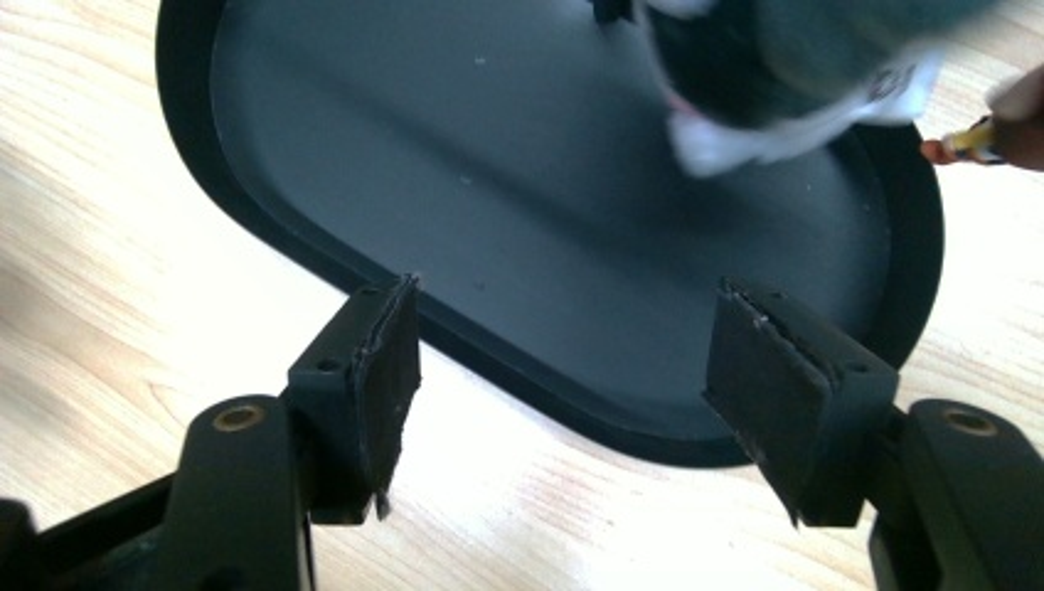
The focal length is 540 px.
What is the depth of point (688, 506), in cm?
21.3
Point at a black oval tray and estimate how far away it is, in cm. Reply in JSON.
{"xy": [422, 136], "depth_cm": 21.8}
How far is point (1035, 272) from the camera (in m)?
0.194
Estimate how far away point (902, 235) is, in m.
0.189
